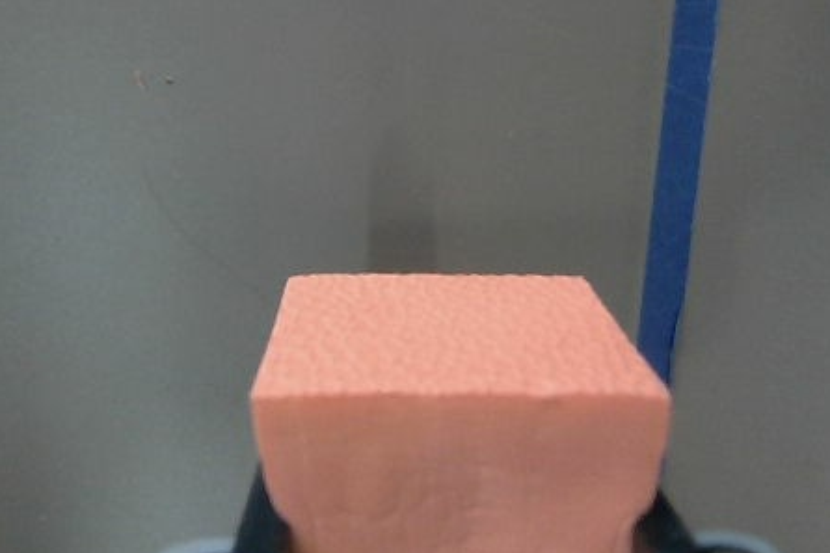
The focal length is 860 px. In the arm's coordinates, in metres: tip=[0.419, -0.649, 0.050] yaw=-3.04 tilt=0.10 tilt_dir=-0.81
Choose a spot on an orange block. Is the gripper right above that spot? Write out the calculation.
Orange block: pixel (462, 427)
Going straight down, the gripper lands at: (445, 489)
Offset right in the image ≈ 0.002 m
Offset up in the image ≈ 0.024 m
Image right, in the arm's axes = (cos(yaw), sin(yaw)) = (cos(-3.04), sin(-3.04)) = (-0.995, -0.101)
Image up, in the arm's axes = (-sin(yaw), cos(yaw)) = (0.101, -0.995)
Move = offset right × image right + offset up × image up = 0.002 × (-0.995, -0.101) + 0.024 × (0.101, -0.995) = (0.000, -0.024) m
New position = tip + move = (0.419, -0.649) + (0.000, -0.024) = (0.419, -0.673) m
Length of the move = √(0.000² + (-0.024)²) = 0.024 m
Lined up (within 0.02 m)? 0.024 ≥ 0.02, so no
